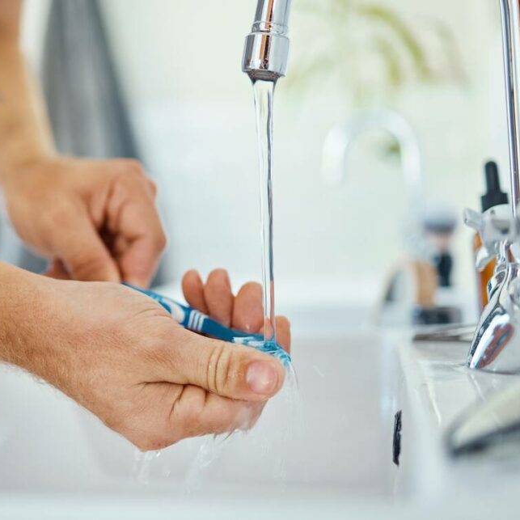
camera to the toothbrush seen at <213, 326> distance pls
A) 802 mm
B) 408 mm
A) 802 mm
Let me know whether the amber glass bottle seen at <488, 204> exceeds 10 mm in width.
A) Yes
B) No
A) Yes
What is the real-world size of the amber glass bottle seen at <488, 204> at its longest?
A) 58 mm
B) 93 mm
B) 93 mm
